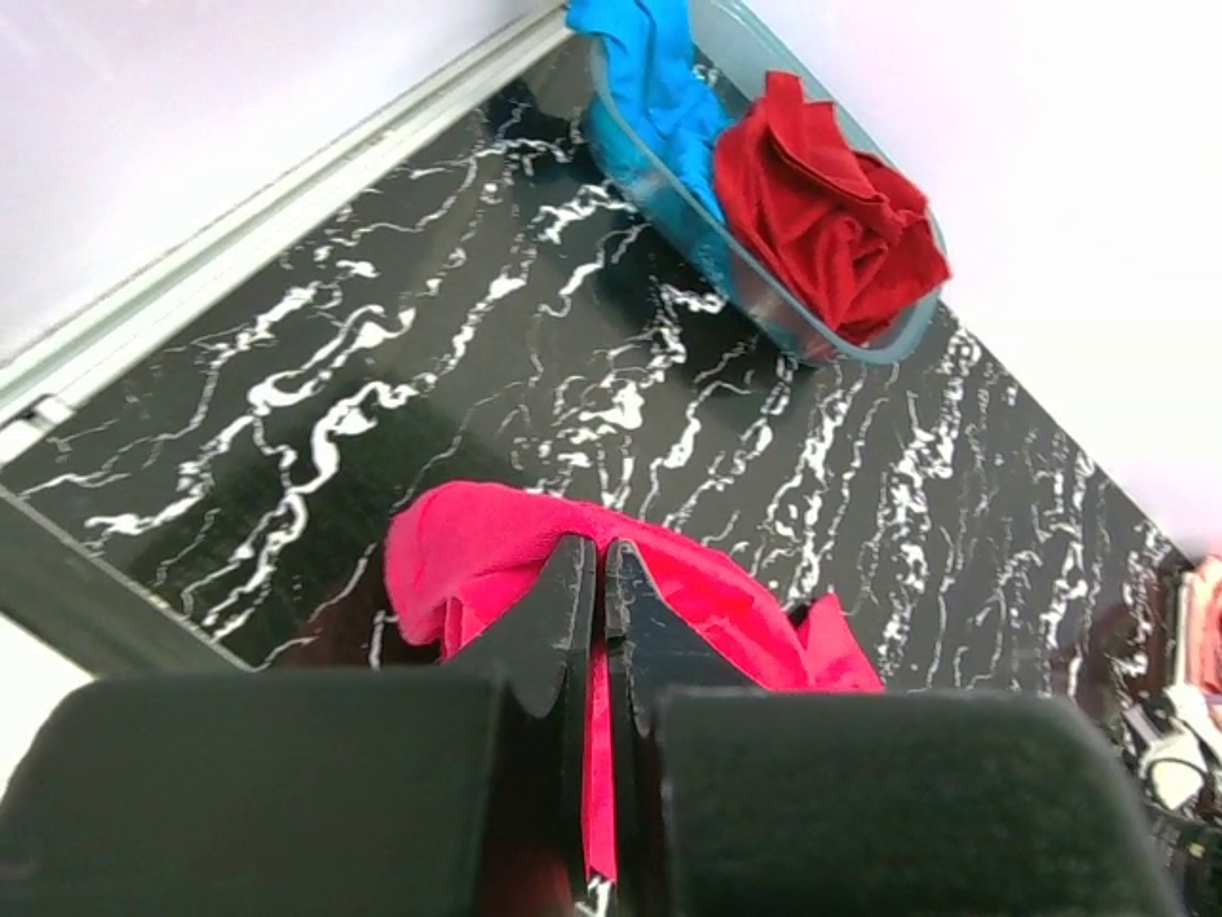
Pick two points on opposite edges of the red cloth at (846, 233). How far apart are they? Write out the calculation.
True size: about 20.7 cm
Edges: (740, 125), (913, 302)
Apparent size = sqrt((913 - 740)^2 + (302 - 125)^2) = 248 px
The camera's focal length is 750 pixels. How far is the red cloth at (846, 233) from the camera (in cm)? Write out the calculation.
Depth = focal length * true size / apparent size = 750 * 20.7 / 248 = 62.6 cm
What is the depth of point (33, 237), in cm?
35.0
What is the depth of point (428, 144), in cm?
54.3
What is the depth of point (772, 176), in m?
0.583
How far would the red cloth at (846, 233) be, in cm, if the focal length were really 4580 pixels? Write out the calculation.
Depth = focal length * true size / apparent size = 4580 * 20.7 / 248 = 382.3 cm
